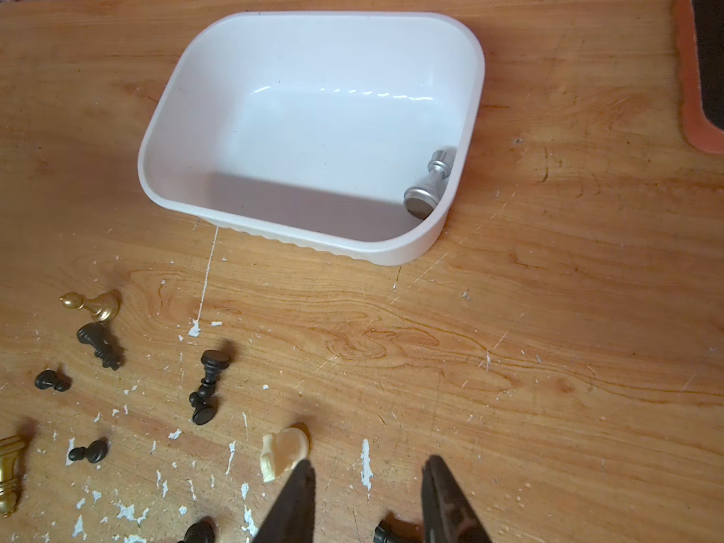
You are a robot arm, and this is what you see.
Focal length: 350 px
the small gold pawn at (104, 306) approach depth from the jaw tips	0.20 m
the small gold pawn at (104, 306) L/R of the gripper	left
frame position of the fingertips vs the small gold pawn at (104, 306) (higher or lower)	lower
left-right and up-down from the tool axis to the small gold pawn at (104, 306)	0.24 m left, 0.07 m down
